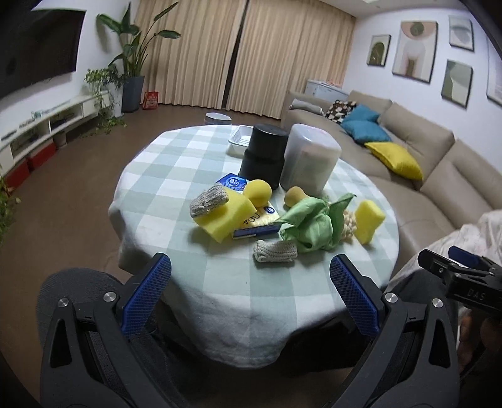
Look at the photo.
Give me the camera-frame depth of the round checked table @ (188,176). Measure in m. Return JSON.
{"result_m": 0.370}
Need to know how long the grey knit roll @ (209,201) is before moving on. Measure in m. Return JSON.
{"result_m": 0.052}
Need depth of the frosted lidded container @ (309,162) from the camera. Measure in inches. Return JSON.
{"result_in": 13.6}
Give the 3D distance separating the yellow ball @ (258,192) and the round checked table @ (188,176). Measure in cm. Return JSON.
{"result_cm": 17.1}
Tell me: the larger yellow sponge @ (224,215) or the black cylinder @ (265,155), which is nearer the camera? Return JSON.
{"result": "larger yellow sponge"}
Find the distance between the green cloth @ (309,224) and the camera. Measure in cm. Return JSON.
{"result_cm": 24.8}
